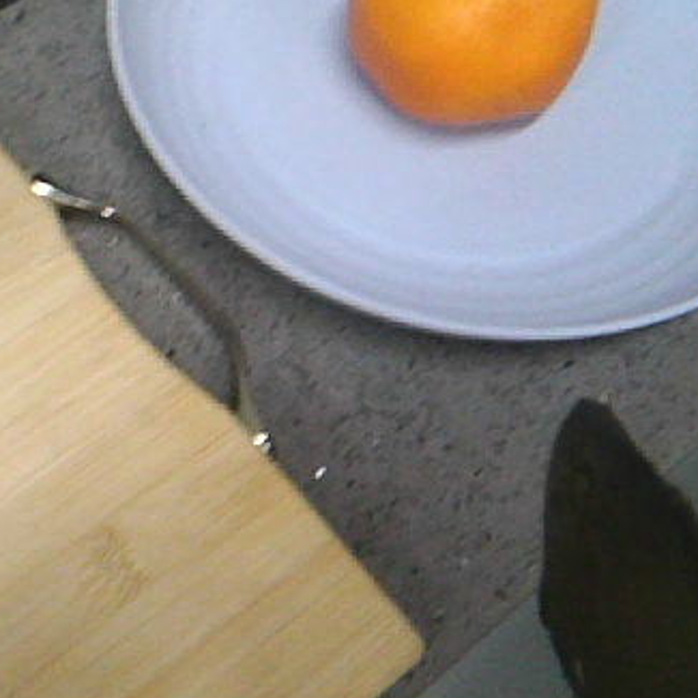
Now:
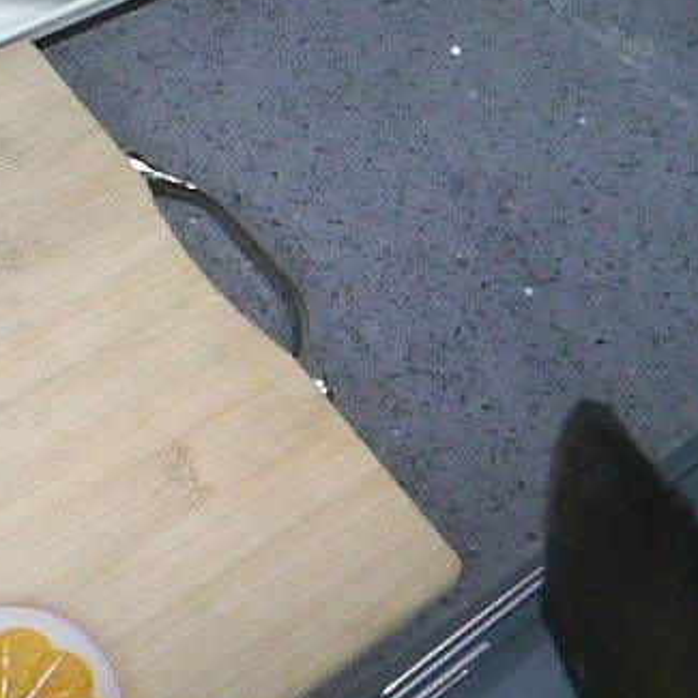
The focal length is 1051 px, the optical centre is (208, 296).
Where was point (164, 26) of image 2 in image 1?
[68, 11]
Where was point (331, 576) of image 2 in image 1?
[283, 670]
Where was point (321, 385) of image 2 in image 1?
[263, 441]
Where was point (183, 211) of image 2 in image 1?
[101, 234]
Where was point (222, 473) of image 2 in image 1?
[157, 557]
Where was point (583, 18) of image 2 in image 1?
out of view
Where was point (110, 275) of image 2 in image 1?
[22, 327]
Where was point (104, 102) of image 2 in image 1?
[7, 108]
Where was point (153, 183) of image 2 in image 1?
[64, 210]
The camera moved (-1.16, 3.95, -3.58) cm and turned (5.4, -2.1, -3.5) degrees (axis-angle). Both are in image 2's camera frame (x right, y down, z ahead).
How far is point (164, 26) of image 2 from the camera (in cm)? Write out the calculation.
In image 1: (68, 11)
Lens distortion: small
Corrected for the turn = (68, 11) rotated by (-5.4, 2.1, 3.5) degrees = (124, 109)
Shift in y = 109 - 26 = 83 px
Pixels from centre = 109 - 296 = -187 px
Depth = (focal length * move down - pixels from centre * move ahead) / shift = (1051 * 3.95 - (-187) * (-3.58)) / 83 = (4151.45 - 669.46) / 83 = 3481.99 / 83 = 42.0 cm
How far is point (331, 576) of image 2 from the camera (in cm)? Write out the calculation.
In image 1: (283, 670)
Lens distortion: small
Corrected for the turn = (283, 670) rotated by (-5.4, 2.1, 3.5) degrees = (298, 792)
Shift in y = 792 - 576 = 216 px
Pixels from centre = 792 - 296 = 496 px
Depth = (focal length * move down - pixels from centre * move ahead) / shift = (1051 * 3.95 - 496 * (-3.58)) / 216 = (4151.45 - (-1775.68)) / 216 = 5927.13 / 216 = 27.4 cm
